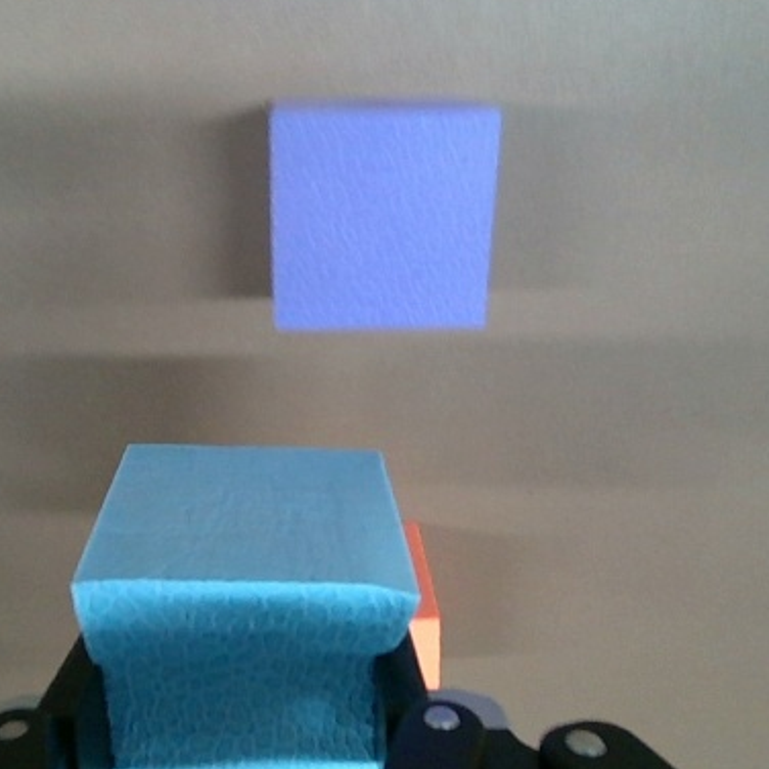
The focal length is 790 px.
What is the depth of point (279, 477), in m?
0.16
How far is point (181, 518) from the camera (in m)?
0.15
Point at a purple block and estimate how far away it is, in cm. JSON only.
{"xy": [381, 215], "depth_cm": 21.2}
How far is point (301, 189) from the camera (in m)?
0.21
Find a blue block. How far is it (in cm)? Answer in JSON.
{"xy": [236, 557], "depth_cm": 13.6}
